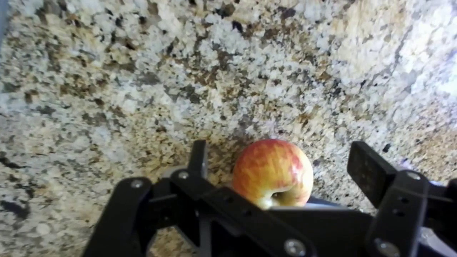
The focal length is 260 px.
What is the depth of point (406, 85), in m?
0.289
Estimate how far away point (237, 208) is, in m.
0.087
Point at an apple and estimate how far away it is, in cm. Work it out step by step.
Pixel: (272, 181)
Endpoints: (232, 174), (313, 174)
Size in the image = 313 − 232 = 81 px
Actual size ≈ 7.8 cm
Distance = focal length × actual size / size in the image = 260 × 7.8 / 81 = 25.0 cm
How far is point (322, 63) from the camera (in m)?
0.265
